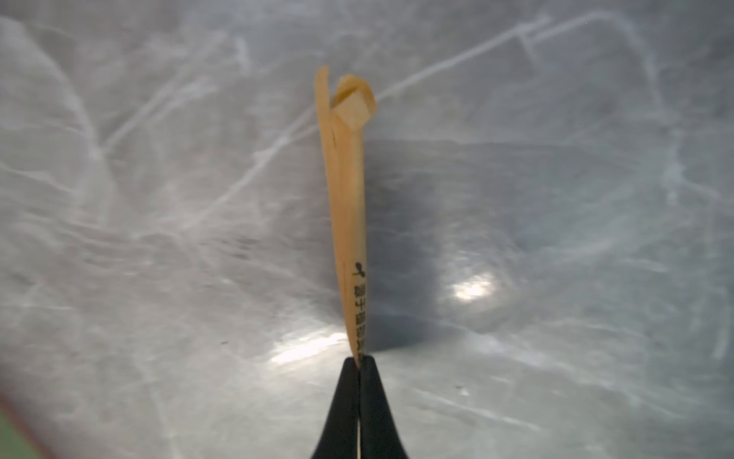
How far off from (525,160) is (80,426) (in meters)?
0.232

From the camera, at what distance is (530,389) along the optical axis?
101 millimetres

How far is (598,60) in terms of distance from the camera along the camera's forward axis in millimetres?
75

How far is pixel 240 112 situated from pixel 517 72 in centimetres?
8.9

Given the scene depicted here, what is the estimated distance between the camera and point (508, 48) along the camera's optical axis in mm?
76

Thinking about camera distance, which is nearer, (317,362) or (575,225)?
(575,225)

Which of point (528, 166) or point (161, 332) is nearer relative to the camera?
point (528, 166)

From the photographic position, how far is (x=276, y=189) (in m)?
0.093

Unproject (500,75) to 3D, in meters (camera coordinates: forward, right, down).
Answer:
(0.078, 0.043, -0.042)

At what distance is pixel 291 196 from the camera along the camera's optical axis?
0.305ft

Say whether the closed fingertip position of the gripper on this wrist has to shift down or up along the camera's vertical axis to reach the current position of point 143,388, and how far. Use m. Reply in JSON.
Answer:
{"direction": "down", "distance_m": 0.021}

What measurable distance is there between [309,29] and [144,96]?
0.063 meters

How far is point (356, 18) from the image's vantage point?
0.257ft

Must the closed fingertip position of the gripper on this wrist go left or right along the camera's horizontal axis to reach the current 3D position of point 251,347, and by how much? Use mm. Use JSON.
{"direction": "left", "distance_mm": 47}

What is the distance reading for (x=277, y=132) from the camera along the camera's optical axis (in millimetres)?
88

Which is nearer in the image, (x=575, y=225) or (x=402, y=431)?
(x=575, y=225)

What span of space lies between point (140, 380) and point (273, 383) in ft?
0.214

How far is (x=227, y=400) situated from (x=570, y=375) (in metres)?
0.144

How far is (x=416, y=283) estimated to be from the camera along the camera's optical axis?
0.095 metres

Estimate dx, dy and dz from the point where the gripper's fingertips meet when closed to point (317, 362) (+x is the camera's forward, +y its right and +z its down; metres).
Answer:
(0.013, -0.018, 0.003)

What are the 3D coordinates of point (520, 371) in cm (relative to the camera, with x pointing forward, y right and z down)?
(9.9, 6.2, 5.3)

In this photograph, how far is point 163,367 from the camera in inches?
4.59

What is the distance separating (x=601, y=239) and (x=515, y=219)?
0.096 ft

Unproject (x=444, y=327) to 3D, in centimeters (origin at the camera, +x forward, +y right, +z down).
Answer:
(9.8, 3.2, 3.6)

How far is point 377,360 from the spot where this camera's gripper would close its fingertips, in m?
0.011
